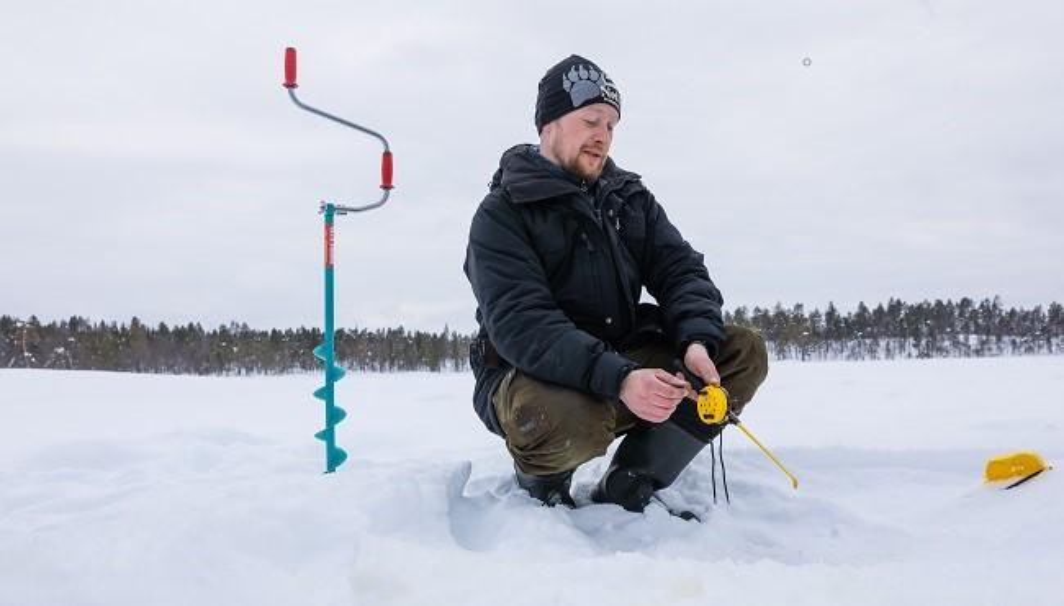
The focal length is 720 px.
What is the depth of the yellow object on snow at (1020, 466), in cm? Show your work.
Opposite edges: (983, 474), (1047, 461)
Real span ≈ 23.0 cm
Apparent span = √((1047 - 983)² + (474 - 461)²) = 65 px
Depth = focal length × real span / apparent span = 720 × 23.0 / 65 = 254.8 cm
